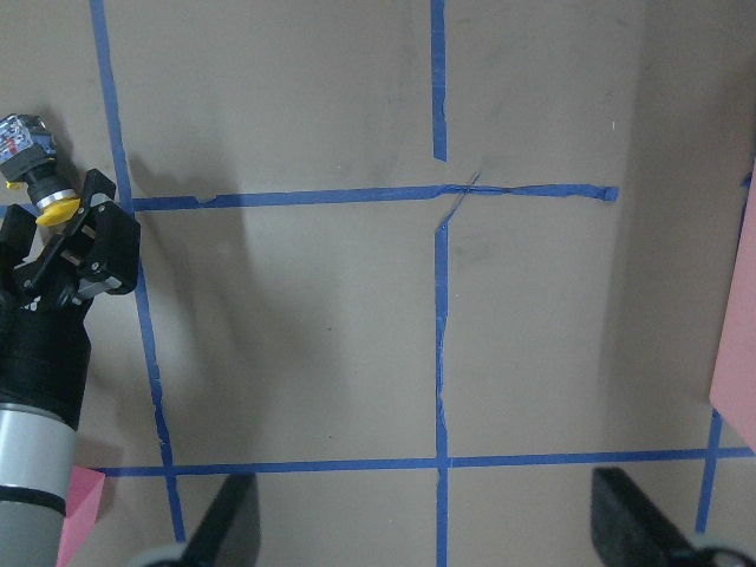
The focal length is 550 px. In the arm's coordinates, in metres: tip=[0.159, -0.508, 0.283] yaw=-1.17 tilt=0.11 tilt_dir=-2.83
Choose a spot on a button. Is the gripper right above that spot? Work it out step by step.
Button: at (30, 160)
Going straight down, the gripper lands at: (401, 283)
Error right in the picture ≈ -0.258 m
Error up in the picture ≈ 0.103 m
Picture right, in the arm's axes = (cos(yaw), sin(yaw)) = (cos(-1.17), sin(-1.17)) = (0.390, -0.921)
Picture up, in the arm's axes = (-sin(yaw), cos(yaw)) = (0.921, 0.390)
Move = error right × picture right + error up × picture up = -0.258 × (0.390, -0.921) + 0.103 × (0.921, 0.390) = (-0.006, 0.278) m
New position = tip + move = (0.159, -0.508) + (-0.006, 0.278) = (0.153, -0.230) m
Distance to move = √((-0.006)² + 0.278²) = 0.278 m
Lined up (within 0.02 m)? 0.278 ≥ 0.02, so no
